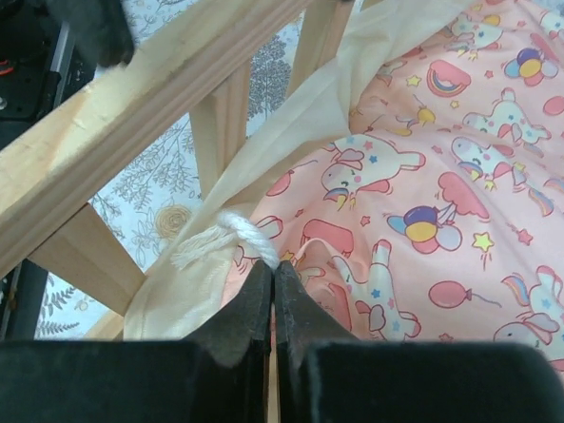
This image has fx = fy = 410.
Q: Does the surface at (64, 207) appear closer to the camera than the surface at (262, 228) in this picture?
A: Yep.
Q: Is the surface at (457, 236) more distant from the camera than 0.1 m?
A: Yep.
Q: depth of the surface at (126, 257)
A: 0.188 m.
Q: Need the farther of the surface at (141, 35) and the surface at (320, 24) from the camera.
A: The surface at (141, 35).
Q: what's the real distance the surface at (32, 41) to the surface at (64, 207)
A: 0.436 m.
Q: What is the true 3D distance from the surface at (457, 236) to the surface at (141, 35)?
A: 0.467 m.
